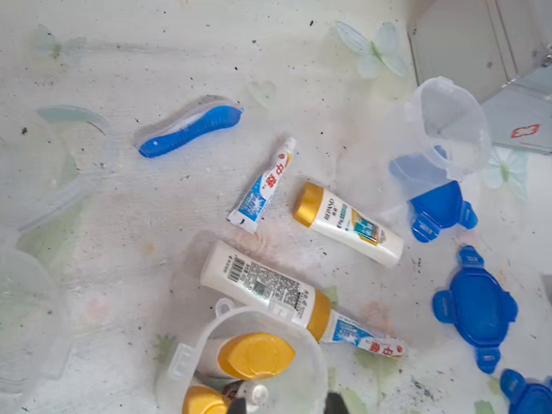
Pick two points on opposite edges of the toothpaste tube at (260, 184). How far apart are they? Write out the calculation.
True size ≈ 8.5 cm
Edges: (239, 227), (280, 147)
Apparent size = √((280 − 239)² + (227 − 147)²) = 90 px
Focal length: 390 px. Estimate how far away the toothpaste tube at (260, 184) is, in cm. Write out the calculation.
Depth = focal length × true size / apparent size = 390 × 8.5 / 90 = 36.8 cm
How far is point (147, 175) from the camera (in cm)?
34.1
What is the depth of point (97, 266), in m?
0.30
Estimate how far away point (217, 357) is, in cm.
22.0
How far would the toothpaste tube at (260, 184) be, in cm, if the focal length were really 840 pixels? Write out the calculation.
Depth = focal length × true size / apparent size = 840 × 8.5 / 90 = 79.3 cm
